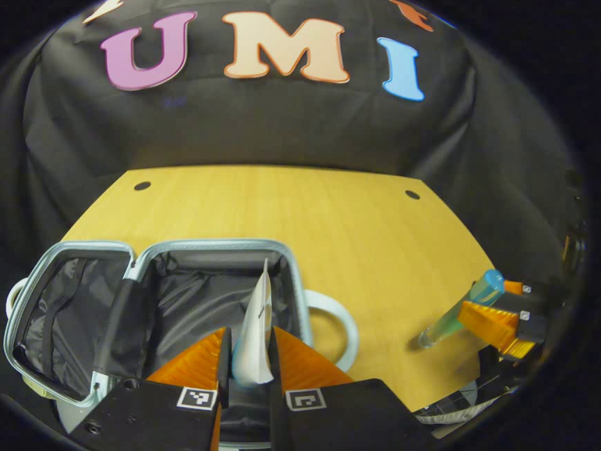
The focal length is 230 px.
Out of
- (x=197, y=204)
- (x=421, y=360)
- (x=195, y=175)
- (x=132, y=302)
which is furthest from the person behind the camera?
(x=195, y=175)

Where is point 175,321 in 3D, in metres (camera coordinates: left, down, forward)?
(0.162, 0.147, 0.238)

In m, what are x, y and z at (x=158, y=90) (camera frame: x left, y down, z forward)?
(0.355, -0.440, 0.412)

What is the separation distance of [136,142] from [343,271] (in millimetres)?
705

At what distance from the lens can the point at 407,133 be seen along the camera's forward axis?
0.644 m

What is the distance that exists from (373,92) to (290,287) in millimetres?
653

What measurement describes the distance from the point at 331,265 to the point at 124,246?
0.352 metres

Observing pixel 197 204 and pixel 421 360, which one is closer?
pixel 421 360

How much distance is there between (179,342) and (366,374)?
0.261 meters

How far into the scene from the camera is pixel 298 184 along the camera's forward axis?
605mm

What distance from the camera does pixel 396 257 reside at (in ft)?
1.407

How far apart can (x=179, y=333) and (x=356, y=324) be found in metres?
0.254

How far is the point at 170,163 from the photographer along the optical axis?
23.55 inches

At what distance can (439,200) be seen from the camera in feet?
2.275

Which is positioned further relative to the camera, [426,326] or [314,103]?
[314,103]

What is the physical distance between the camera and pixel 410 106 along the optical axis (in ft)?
1.871

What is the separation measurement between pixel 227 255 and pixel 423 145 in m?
0.776

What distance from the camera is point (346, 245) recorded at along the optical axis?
438 millimetres

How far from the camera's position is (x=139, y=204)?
451 millimetres

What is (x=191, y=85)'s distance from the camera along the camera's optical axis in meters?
0.433

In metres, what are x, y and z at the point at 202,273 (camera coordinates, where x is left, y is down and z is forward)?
(0.149, 0.083, 0.310)

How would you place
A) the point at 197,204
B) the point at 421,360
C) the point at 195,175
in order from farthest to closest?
1. the point at 195,175
2. the point at 197,204
3. the point at 421,360

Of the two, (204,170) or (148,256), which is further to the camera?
(204,170)
